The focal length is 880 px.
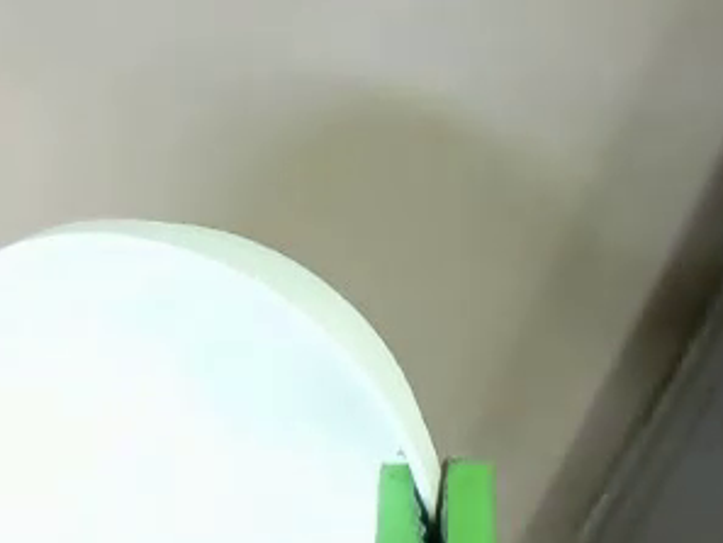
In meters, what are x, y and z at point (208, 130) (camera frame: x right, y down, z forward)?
(-0.045, -0.041, 0.253)

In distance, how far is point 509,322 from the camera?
255 millimetres

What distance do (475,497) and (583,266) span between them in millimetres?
126

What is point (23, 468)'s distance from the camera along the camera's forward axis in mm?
181

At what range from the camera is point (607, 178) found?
23.4cm

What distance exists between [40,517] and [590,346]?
15.9 centimetres

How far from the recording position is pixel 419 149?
0.795ft

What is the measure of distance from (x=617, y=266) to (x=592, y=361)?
31 millimetres

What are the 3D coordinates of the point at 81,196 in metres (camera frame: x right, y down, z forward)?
(-0.088, -0.024, 0.269)

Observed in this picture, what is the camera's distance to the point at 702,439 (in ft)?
0.824

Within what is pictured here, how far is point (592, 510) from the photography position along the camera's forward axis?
0.880ft

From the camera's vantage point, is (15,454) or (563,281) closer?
(15,454)

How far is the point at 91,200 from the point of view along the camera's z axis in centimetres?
26.9

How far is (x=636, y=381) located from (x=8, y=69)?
21.6 centimetres

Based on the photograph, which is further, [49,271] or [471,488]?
[49,271]

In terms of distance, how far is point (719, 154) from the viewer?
0.225 m

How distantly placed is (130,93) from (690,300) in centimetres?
17.5

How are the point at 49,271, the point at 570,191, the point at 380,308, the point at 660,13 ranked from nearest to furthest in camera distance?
the point at 49,271 → the point at 660,13 → the point at 570,191 → the point at 380,308

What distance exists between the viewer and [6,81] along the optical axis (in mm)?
261

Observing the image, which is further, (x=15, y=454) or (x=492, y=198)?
(x=492, y=198)

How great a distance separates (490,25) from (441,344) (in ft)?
0.311

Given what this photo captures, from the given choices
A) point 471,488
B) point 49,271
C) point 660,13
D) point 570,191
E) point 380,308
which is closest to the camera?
point 471,488

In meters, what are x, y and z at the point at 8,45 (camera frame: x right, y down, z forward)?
(-0.111, -0.071, 0.256)
